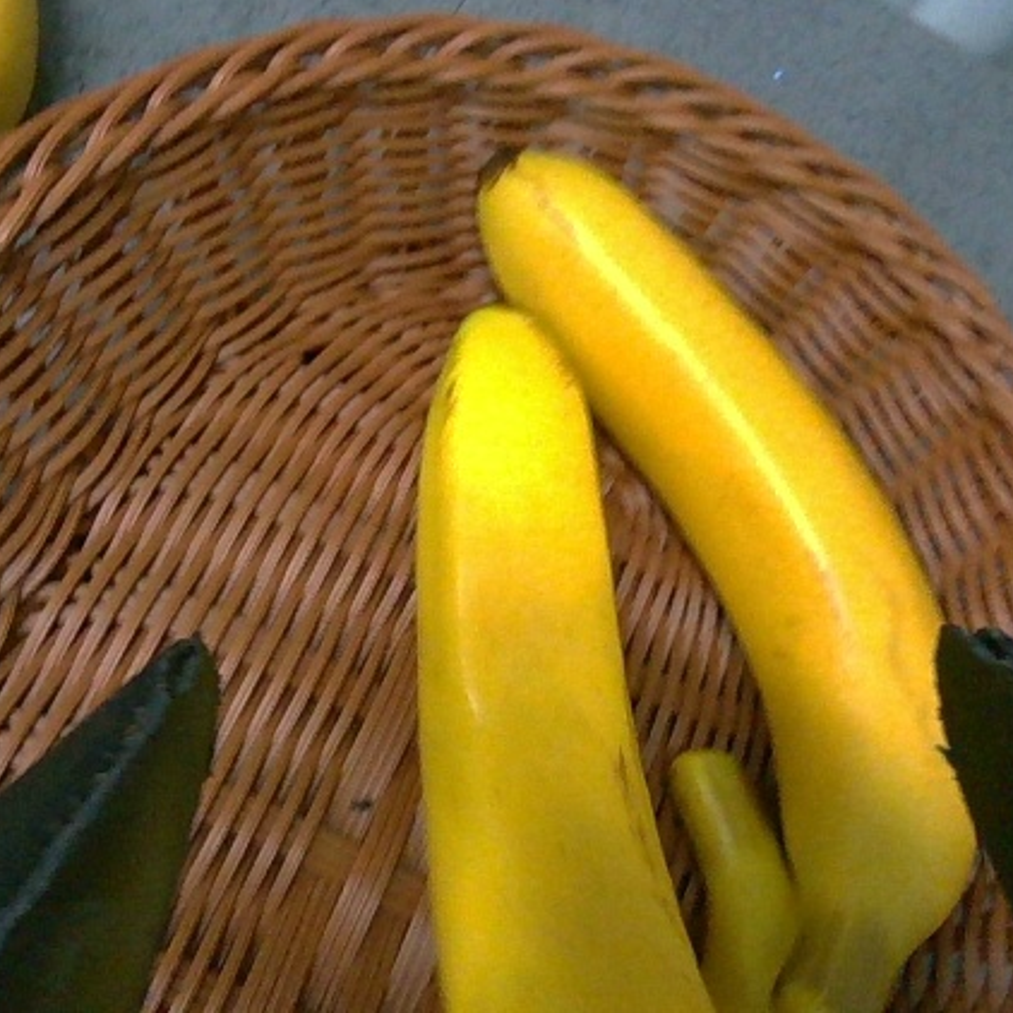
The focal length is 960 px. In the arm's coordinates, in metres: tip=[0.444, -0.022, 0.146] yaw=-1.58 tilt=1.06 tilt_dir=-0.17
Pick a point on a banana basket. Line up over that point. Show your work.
Banana basket: pixel (97, 414)
Going straight down, the gripper lands at: (352, 815)
Offset right in the picture ≈ -0.063 m
Offset up in the picture ≈ 0.073 m
Picture right, in the arm's axes = (cos(yaw), sin(yaw)) = (cos(-1.58), sin(-1.58)) = (-0.009, -1.000)
Picture up, in the arm's axes = (-sin(yaw), cos(yaw)) = (1.000, -0.009)
Move = offset right · picture right + offset up · picture up = -0.063 · (-0.009, -1.000) + 0.073 · (1.000, -0.009) = (0.074, 0.062) m
Target = tip + move = (0.444, -0.022) + (0.074, 0.062) = (0.518, 0.040) m
Distance to move = √(0.074² + 0.062²) = 0.097 m
Lined up to begin with (within 0.02 m)? 0.097 ≥ 0.02, so no
